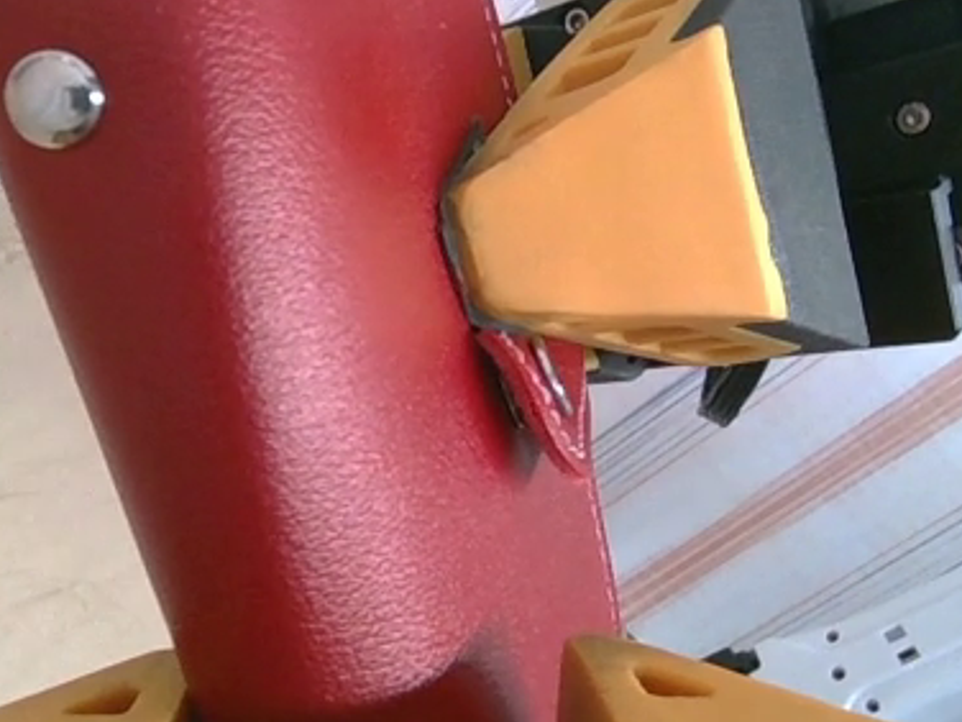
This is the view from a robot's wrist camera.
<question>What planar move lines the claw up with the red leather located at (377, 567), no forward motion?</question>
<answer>Left: 0.0 cm; up: 1.8 cm.</answer>
